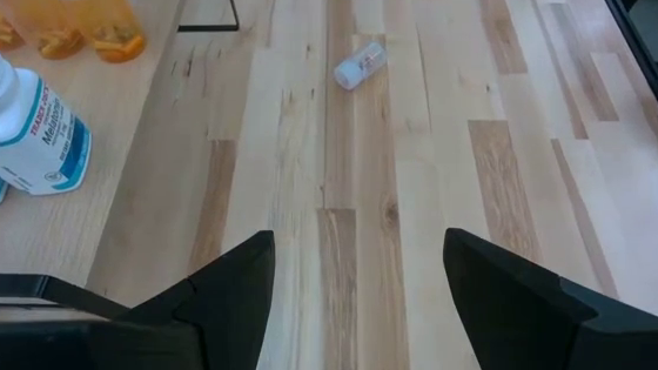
In this picture, how far from the camera is the spot at (x=125, y=136)?
[A] 1489 millimetres
[B] 826 millimetres
[C] 458 millimetres
[D] 254 millimetres
D
In this picture, how far from the camera is the spot at (x=525, y=141)?
[A] 430 millimetres
[B] 127 millimetres
[C] 233 millimetres
[D] 792 millimetres
A
In this picture, how far from the camera is the spot at (x=76, y=72)?
[A] 130 millimetres
[B] 621 millimetres
[C] 284 millimetres
C
